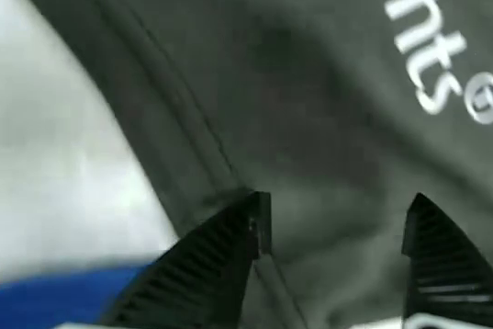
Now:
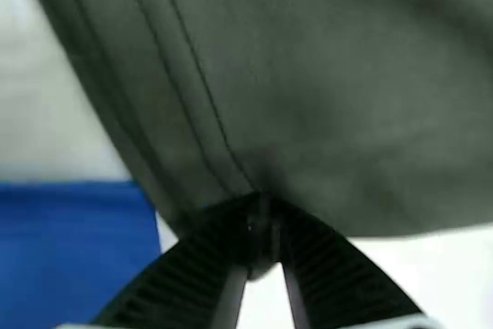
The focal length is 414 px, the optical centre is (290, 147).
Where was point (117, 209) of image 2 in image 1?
hidden
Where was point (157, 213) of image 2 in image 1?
hidden
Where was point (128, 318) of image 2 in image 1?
on the gripper
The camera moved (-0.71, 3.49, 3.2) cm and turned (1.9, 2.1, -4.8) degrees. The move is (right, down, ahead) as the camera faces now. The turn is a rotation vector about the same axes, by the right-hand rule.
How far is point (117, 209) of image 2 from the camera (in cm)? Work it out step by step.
Match in image 1: hidden, so can't triangulate
Depth by eye ≈ 12.5 cm
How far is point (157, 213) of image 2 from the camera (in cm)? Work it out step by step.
Match in image 1: hidden, so can't triangulate
Depth by eye ≈ 12.7 cm
